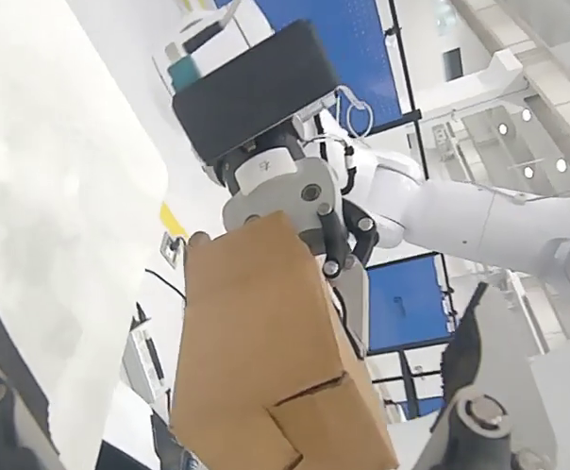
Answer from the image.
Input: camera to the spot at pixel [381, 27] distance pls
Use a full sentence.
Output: The depth at the spot at pixel [381, 27] is 294.1cm.
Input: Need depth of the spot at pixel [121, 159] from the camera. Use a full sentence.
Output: The estimated depth of the spot at pixel [121, 159] from the camera is 59.1cm.
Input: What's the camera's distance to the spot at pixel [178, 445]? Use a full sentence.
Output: The distance between the lens and the spot at pixel [178, 445] is 95.5cm.
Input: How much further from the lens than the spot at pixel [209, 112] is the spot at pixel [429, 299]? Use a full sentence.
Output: How much farther the spot at pixel [429, 299] is than the spot at pixel [209, 112] from the camera: 376.7cm.
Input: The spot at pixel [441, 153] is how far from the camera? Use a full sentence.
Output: Along the camera's viewing axis, the spot at pixel [441, 153] is 638.4cm out.
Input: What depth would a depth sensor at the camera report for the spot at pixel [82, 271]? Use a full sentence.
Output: Measured from the camera, the spot at pixel [82, 271] is 45.9cm away.
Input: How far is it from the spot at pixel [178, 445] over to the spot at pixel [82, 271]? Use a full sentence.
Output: The distance of the spot at pixel [178, 445] from the spot at pixel [82, 271] is about 65.7cm.
